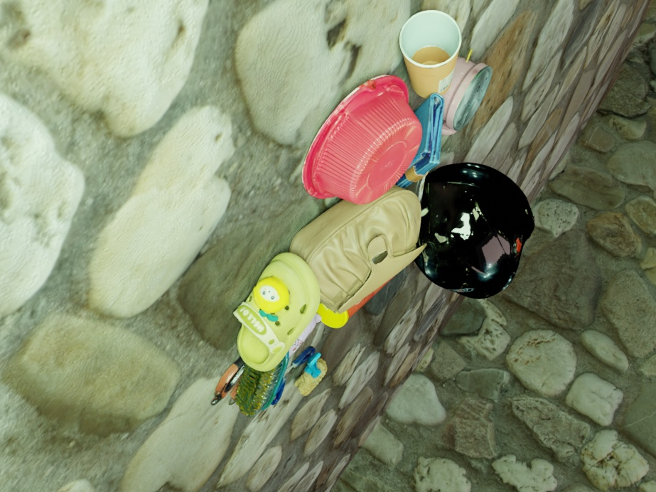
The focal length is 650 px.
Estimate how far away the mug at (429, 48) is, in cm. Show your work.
Edge pixels: (428, 9), (428, 96)
True size across the view ≈ 11.6 cm
Size in pixels = 96 - 9 = 87 px
Distance = focal length × true size / size in pixels = 650 × 11.6 / 87 = 86.7 cm
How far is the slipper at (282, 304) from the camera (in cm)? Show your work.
Edge pixels: (309, 265), (240, 356)
True size across the view ≈ 15.3 cm
Size in pixels = √((309 - 240)² + (356 - 265)²) = 114 px
Distance = focal length × true size / size in pixels = 650 × 15.3 / 114 = 87.2 cm
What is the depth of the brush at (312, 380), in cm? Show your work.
Edge pixels: (323, 360), (299, 392)
True size across the view ≈ 7.7 cm
Size in pixels = √((323 - 299)² + (392 - 360)²) = 40 px
Distance = focal length × true size / size in pixels = 650 × 7.7 / 40 = 125.1 cm
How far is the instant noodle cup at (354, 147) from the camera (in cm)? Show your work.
Edge pixels: (404, 82), (311, 196)
True size across the view ≈ 19.2 cm
Size in pixels = √((404 - 311)² + (196 - 82)²) = 147 px
Distance = focal length × true size / size in pixels = 650 × 19.2 / 147 = 84.9 cm
